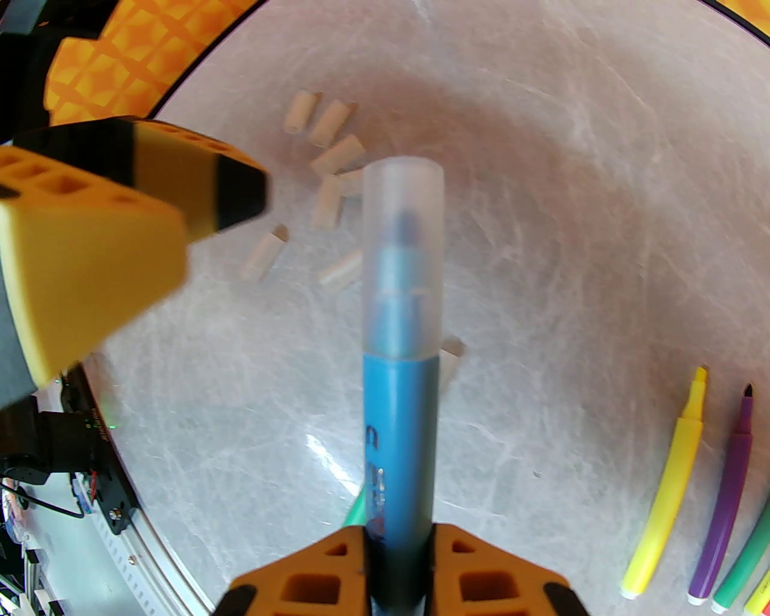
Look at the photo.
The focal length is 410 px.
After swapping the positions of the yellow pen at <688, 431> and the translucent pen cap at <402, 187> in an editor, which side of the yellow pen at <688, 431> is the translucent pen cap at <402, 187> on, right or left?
Right
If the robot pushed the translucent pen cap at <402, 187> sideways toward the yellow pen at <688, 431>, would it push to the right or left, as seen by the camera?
Right
